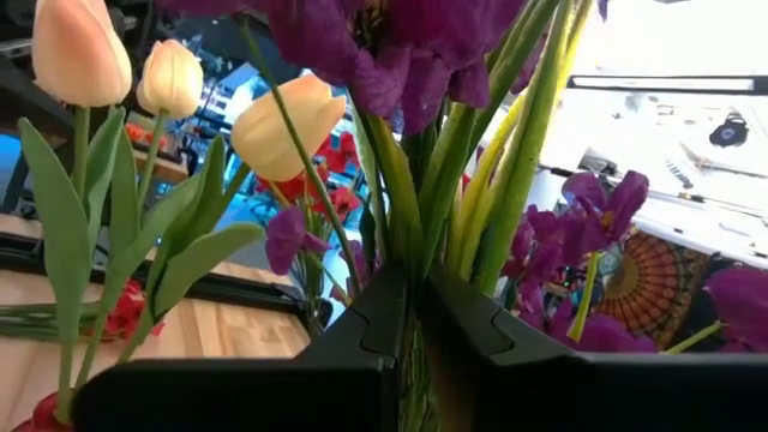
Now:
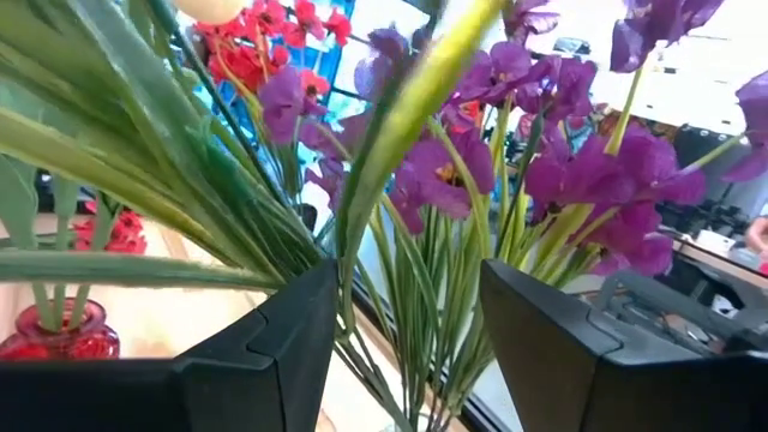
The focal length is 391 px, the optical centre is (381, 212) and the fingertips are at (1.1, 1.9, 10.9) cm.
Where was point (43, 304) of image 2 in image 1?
[64, 392]
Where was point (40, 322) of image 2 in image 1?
[55, 412]
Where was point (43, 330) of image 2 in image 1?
[55, 420]
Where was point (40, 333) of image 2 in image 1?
[52, 423]
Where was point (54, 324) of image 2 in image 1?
[66, 416]
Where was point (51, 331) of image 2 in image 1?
[62, 423]
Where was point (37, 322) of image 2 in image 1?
[53, 412]
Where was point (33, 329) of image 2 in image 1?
[47, 418]
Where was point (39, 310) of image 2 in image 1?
[59, 398]
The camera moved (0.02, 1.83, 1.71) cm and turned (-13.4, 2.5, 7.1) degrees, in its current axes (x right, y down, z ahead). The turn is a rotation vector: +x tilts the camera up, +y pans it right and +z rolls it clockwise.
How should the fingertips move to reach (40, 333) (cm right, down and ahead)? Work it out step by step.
In image 1: (52, 423)
Lens distortion: too large to triangulate
Depth ≈ 18.6 cm
Right of the camera ≈ -16.5 cm
Down from the camera ≈ 5.8 cm
Offset = (right, down, depth) - fingertips = (-16.5, 5.8, 18.6) - (1.1, 1.9, 10.9) = (-17.6, 3.9, 7.7) cm
Between the fingers? no
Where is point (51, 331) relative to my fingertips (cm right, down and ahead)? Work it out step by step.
In image 1: (62, 423)
Lens distortion: too large to triangulate
Depth ≈ 18.8 cm
Right of the camera ≈ -16.2 cm
Down from the camera ≈ 5.8 cm
Offset = (right, down, depth) - fingertips = (-16.2, 5.8, 18.8) - (1.1, 1.9, 10.9) = (-17.3, 3.9, 7.9) cm
Between the fingers? no
